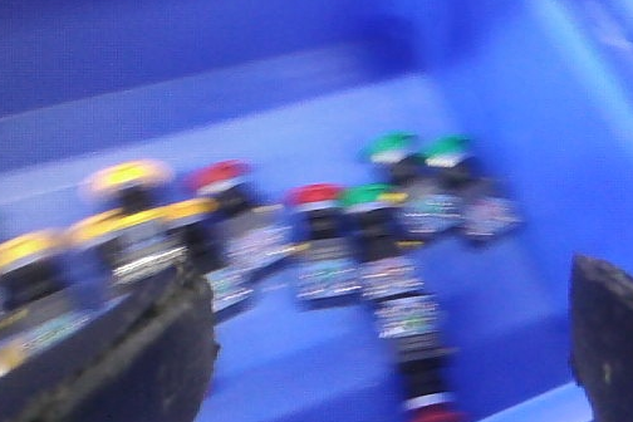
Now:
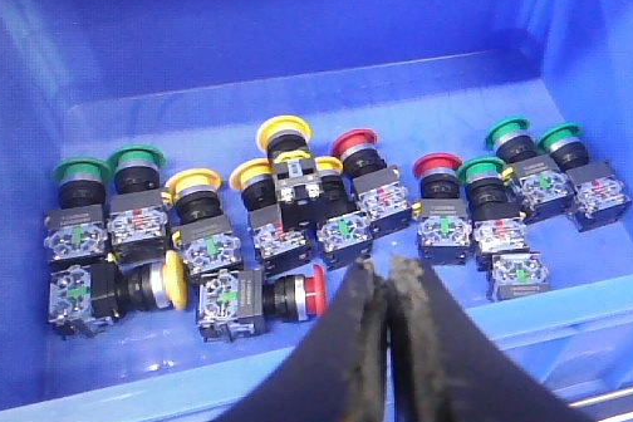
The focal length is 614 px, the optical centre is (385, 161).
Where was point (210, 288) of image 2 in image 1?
hidden
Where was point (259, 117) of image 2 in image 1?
[106, 149]
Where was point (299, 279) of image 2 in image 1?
hidden
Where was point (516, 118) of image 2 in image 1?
[401, 134]
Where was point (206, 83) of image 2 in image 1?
[35, 112]
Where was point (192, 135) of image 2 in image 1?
[24, 181]
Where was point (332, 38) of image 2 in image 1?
[184, 49]
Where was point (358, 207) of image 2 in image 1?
[231, 259]
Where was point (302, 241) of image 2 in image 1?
hidden
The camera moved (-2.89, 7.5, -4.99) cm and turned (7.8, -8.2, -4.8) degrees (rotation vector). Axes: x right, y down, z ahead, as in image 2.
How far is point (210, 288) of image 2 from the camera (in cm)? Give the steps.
Match in image 1: hidden, so can't triangulate
Depth ≈ 38.4 cm
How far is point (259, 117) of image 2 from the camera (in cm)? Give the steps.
Match in image 1: (106, 149)
Lens distortion: small
Corrected for the turn = (106, 149) rotated by (-7.8, 8.2, 4.8) degrees = (204, 213)
Parallax in y = 213 − 117 = 96 px
Pixels from centre = 213 − 161 = 52 px
Depth = (focal length × move down − pixels from centre × move ahead) / parallax = (614 × 7.5 − 52 × (-4.99)) / 96 = (4605 − (-259.48)) / 96 = 4864.48 / 96 = 50.7 cm
